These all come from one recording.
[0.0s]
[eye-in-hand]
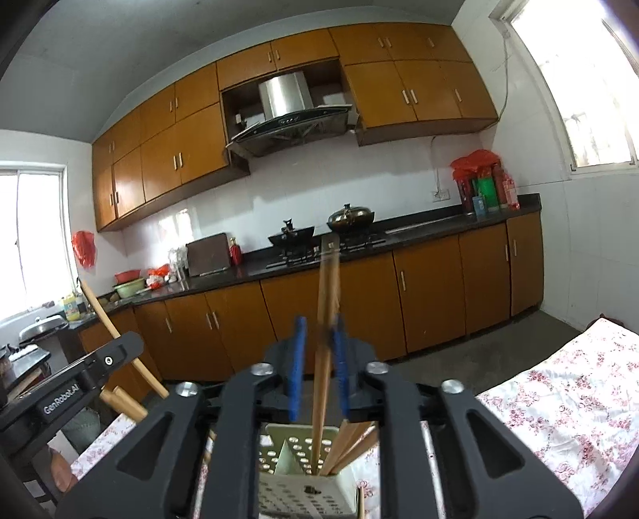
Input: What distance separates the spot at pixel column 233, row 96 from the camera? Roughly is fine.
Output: about 1.5 meters
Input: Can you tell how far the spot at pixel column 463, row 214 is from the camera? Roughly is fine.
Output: about 1.6 meters
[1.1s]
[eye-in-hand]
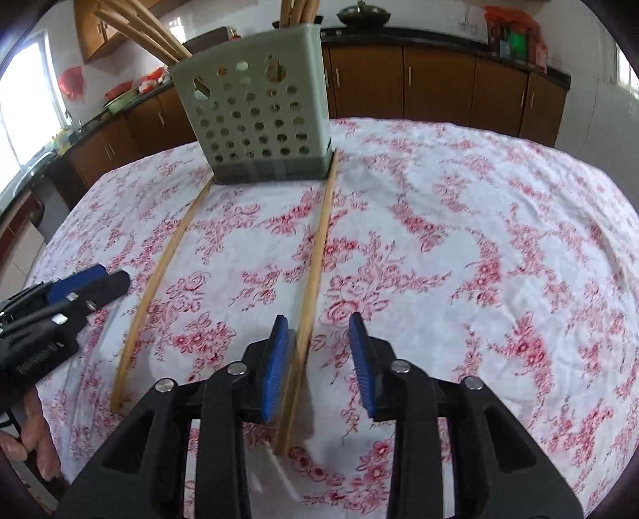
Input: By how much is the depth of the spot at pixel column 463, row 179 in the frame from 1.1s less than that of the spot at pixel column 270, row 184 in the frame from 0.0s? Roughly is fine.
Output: 1.7 meters
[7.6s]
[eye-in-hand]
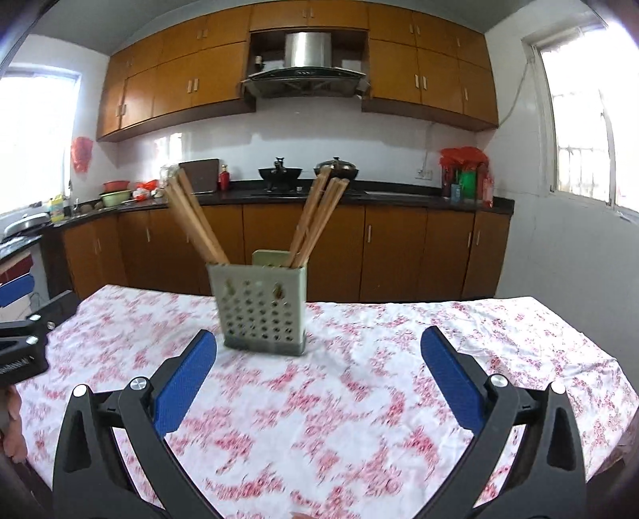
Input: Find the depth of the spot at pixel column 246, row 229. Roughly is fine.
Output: about 1.5 meters
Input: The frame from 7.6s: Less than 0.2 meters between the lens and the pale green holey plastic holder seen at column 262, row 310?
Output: nope
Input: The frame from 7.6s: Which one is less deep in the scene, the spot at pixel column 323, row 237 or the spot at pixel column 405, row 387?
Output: the spot at pixel column 405, row 387
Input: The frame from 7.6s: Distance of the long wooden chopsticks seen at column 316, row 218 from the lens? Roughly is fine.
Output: about 0.3 meters
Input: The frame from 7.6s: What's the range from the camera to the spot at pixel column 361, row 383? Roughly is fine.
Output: about 0.3 meters
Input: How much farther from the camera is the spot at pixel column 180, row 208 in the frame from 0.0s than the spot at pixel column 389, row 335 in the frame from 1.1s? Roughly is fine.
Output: 1.8 meters
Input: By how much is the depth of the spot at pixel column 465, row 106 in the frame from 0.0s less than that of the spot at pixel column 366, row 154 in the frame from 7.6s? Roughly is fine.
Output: 0.6 meters
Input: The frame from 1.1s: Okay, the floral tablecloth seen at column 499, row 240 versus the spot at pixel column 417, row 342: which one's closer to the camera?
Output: the spot at pixel column 417, row 342
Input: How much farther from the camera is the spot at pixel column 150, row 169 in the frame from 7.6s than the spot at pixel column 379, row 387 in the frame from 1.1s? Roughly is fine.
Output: 1.8 meters
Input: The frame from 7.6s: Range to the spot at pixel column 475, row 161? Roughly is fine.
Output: about 1.6 meters
